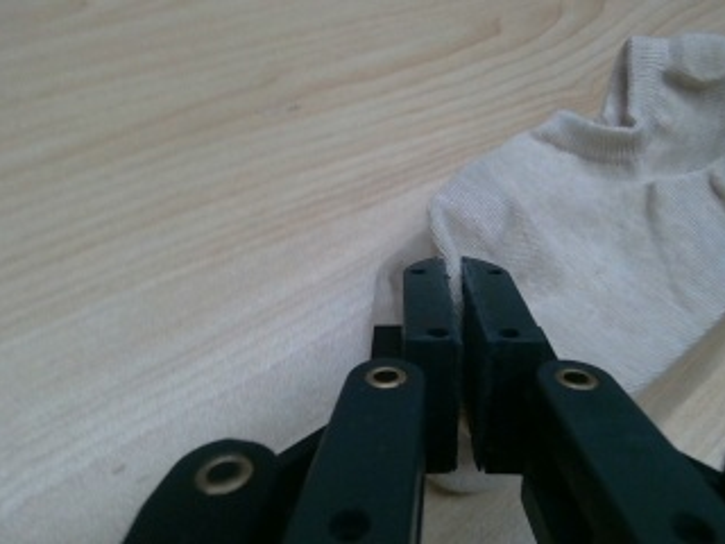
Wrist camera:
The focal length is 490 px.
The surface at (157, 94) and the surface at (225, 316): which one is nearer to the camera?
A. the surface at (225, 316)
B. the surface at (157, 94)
A
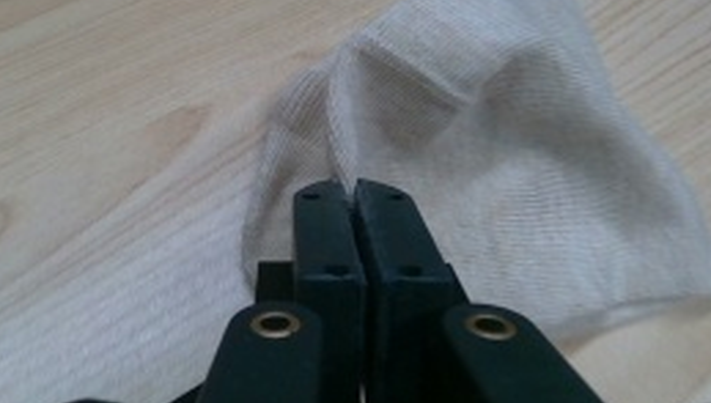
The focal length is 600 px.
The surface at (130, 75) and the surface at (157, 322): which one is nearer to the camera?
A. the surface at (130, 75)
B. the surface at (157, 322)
B
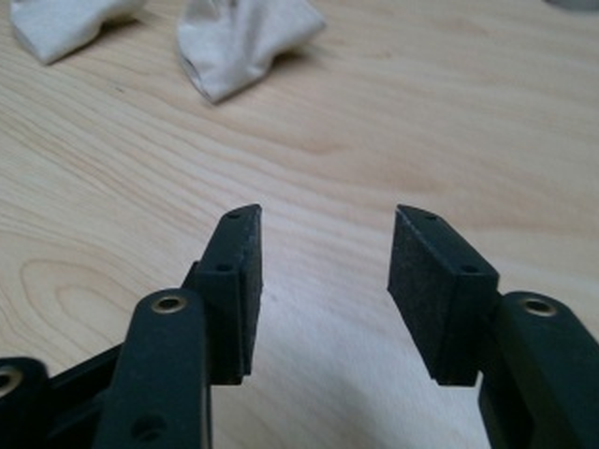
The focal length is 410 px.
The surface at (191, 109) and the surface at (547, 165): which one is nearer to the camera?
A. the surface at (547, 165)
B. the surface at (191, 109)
A
